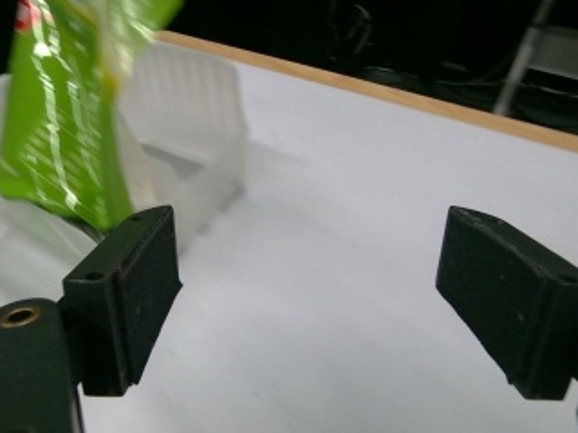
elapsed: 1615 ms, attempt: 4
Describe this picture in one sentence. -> Two black gripper fingers are held above a white surface, with a shiny green package and a translucent plastic container on the left.
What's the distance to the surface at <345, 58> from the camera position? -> 173.2 centimetres.
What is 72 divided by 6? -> It's 12.
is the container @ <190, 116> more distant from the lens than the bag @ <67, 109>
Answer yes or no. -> Yes.
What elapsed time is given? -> The elapsed time is 1615 ms.
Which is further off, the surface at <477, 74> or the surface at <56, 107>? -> The surface at <477, 74>.
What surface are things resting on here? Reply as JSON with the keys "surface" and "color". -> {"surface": "tabletop", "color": "white"}
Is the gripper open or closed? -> The gripper is open.
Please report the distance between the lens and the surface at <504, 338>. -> 7.9 centimetres.
